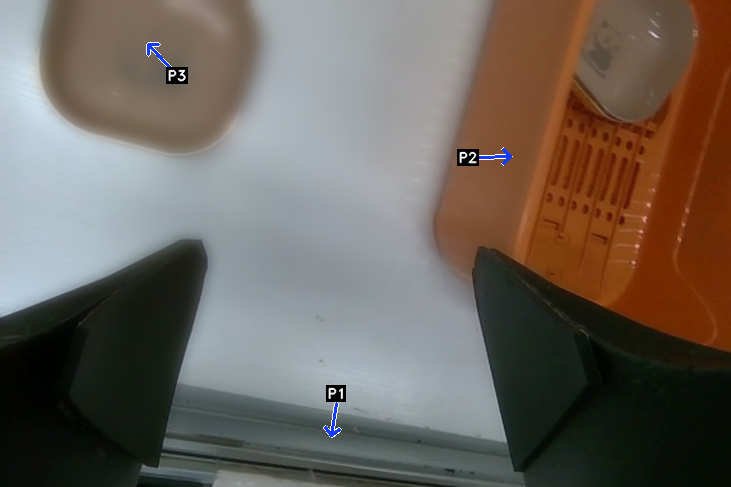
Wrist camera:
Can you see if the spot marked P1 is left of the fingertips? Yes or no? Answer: yes
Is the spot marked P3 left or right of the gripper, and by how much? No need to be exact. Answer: 16 centimetres left
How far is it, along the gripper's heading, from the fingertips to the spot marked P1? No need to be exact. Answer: approx. 5 centimetres
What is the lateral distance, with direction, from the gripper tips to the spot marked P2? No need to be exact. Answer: 11 centimetres right
